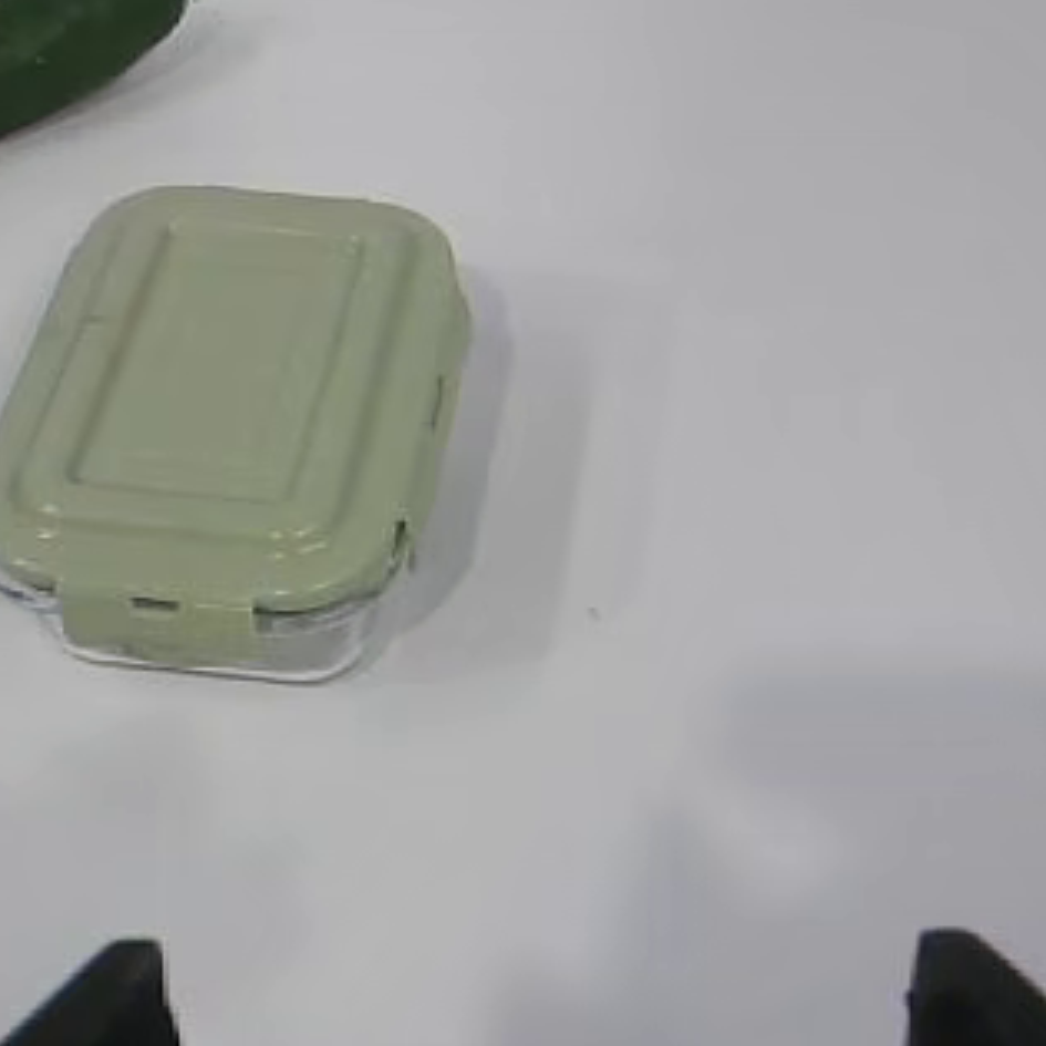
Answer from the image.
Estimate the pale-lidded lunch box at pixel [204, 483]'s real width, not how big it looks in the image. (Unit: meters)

0.106 meters

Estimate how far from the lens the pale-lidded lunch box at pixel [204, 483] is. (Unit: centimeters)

38.0 centimeters

